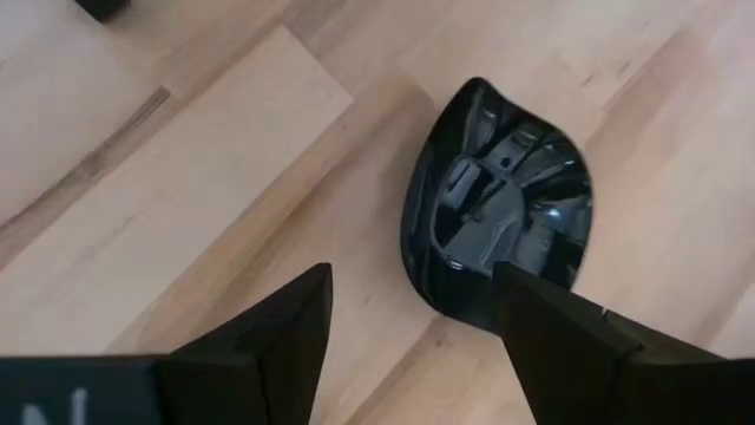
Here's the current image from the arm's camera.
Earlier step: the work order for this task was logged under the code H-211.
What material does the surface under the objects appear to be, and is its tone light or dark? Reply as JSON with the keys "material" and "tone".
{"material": "wood", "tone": "light"}
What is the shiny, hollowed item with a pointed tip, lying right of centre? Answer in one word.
Dish
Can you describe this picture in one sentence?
A glossy black teardrop-shaped dish rests on a light wooden surface, with the two dark fingers of a gripper reaching in from the bottom edge.
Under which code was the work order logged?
Code H-211
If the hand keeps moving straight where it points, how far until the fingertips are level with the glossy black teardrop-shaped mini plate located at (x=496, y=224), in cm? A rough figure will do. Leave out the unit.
4
